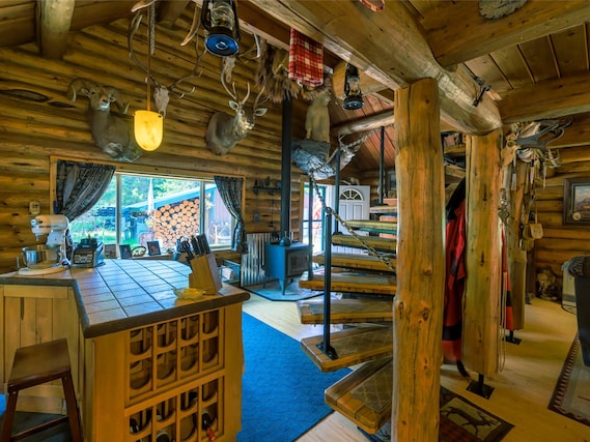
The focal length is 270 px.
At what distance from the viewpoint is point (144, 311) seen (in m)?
1.37

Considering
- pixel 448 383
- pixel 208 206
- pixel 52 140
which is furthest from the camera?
pixel 208 206

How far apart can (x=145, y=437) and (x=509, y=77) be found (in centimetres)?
378

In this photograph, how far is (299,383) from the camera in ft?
8.11

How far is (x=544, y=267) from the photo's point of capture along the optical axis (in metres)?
5.37

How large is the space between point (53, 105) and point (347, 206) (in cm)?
575

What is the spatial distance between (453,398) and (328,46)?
2.82 m

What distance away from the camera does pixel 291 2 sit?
0.97 meters

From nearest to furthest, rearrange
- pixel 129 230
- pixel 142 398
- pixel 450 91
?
1. pixel 142 398
2. pixel 450 91
3. pixel 129 230

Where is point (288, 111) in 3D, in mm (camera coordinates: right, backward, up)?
(-124, -5362, 2191)

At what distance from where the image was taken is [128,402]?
132cm

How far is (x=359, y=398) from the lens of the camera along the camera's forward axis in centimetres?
182

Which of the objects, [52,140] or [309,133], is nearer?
[52,140]

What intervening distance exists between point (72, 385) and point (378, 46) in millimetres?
2428

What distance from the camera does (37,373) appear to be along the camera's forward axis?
1.45 meters

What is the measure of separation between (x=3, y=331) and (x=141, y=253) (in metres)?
2.13

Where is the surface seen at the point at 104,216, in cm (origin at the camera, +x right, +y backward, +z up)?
(-278, -389, 6)

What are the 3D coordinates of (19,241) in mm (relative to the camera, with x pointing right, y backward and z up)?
(-3302, -3177, -249)

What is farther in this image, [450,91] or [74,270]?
[74,270]

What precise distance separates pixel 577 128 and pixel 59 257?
6176 millimetres

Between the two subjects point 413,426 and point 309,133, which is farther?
point 309,133

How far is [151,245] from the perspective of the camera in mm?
4189

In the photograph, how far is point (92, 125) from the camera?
137 inches
